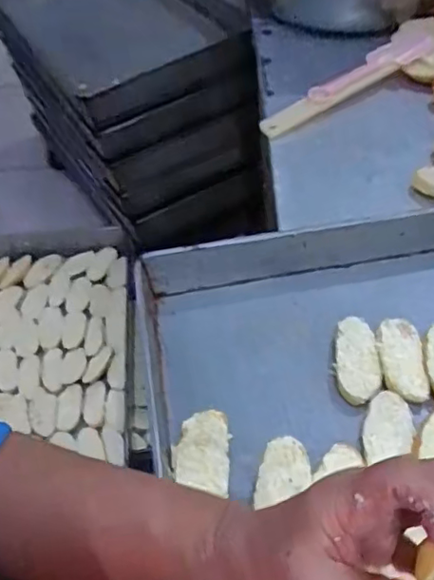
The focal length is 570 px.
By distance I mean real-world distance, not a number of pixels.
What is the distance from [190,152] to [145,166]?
0.321ft

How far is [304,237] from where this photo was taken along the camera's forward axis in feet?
1.812

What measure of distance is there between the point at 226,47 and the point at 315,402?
87.0cm

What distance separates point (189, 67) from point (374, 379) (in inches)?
33.50

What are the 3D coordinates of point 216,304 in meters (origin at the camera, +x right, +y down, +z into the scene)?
(0.002, 0.019, 0.573)

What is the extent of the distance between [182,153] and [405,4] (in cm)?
55.1

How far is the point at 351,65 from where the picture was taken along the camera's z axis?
0.790 m

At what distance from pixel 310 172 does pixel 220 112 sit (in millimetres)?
593

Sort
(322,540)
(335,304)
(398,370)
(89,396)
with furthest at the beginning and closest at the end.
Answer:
1. (89,396)
2. (335,304)
3. (398,370)
4. (322,540)

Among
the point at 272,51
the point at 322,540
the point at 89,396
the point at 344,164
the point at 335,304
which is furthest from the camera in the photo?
the point at 89,396

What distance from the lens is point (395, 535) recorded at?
0.254 metres

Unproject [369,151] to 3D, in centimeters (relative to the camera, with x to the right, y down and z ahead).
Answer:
(18.2, -15.3, 69.6)

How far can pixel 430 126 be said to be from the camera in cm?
71.1

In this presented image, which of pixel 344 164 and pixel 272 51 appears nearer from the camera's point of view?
pixel 344 164

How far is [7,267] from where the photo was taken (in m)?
1.276

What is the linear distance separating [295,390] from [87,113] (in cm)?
83.8

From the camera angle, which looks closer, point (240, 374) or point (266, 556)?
point (266, 556)

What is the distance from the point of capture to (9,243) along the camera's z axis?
129.1cm

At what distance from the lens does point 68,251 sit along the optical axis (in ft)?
4.206

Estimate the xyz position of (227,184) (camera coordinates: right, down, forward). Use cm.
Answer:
(3.1, -20.3, 127.3)

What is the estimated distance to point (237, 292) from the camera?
0.580 metres

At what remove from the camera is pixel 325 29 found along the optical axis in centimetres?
89.9

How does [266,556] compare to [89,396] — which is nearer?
[266,556]
